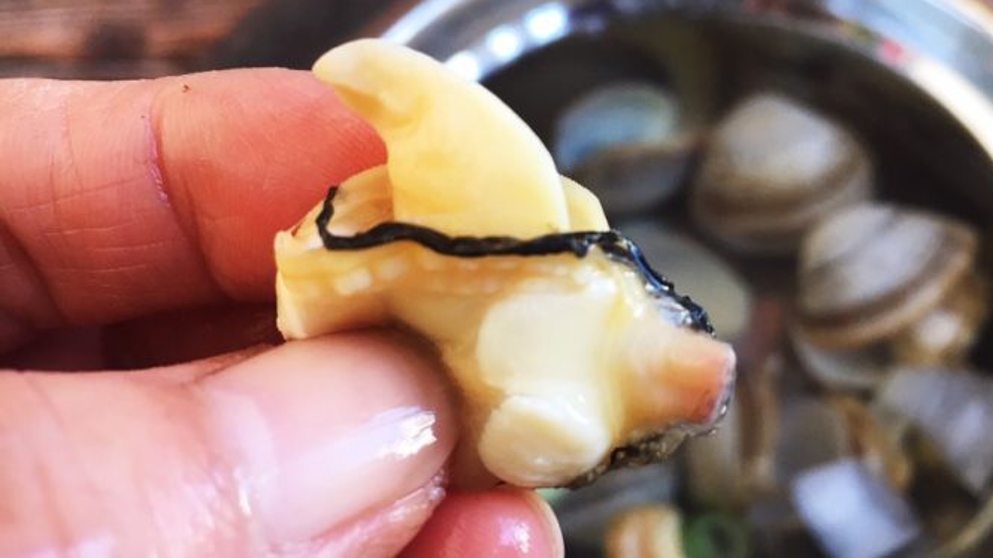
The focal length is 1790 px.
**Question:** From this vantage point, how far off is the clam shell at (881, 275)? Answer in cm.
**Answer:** 34.0

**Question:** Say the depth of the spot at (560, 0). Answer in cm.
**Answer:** 34.6

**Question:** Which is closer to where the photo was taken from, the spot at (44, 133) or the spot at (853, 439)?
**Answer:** spot at (44, 133)

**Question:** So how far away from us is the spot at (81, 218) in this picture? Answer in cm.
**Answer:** 25.3

